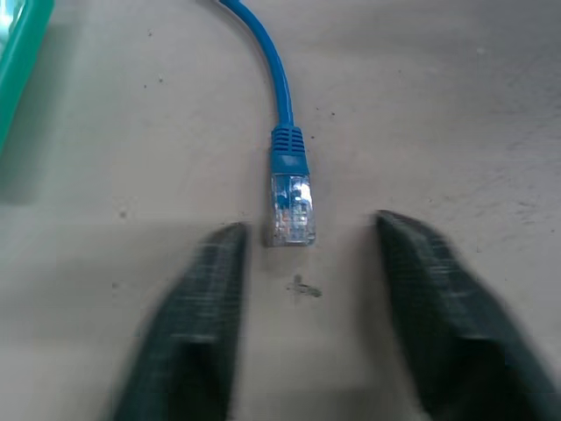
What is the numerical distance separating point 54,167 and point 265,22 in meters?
0.09

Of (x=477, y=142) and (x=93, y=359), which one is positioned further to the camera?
(x=477, y=142)

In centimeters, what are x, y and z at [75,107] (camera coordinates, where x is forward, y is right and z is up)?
(12.2, -7.3, 3.8)

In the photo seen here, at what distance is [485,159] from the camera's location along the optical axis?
110 mm

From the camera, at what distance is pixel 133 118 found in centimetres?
12.0

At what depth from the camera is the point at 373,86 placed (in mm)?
122

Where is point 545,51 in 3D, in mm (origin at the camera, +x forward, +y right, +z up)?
(127, 99, 60)

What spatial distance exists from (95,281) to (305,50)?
10.6 cm

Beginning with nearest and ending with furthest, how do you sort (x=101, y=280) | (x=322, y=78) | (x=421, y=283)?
(x=421, y=283)
(x=101, y=280)
(x=322, y=78)

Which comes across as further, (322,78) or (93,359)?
(322,78)

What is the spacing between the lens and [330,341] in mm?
89

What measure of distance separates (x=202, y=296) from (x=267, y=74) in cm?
8.7

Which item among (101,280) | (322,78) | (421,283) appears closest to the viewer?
(421,283)

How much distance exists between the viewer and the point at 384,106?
0.12 metres

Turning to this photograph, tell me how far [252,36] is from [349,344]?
4.54 inches

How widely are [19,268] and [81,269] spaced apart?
19 millimetres

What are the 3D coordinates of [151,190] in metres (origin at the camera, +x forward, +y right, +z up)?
(0.109, -0.041, 0.007)

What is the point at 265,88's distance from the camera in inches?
4.83

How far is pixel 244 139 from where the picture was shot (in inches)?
4.52

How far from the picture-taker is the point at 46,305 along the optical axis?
0.316 feet

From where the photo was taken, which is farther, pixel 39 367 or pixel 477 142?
pixel 477 142

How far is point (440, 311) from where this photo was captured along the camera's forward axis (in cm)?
6.5
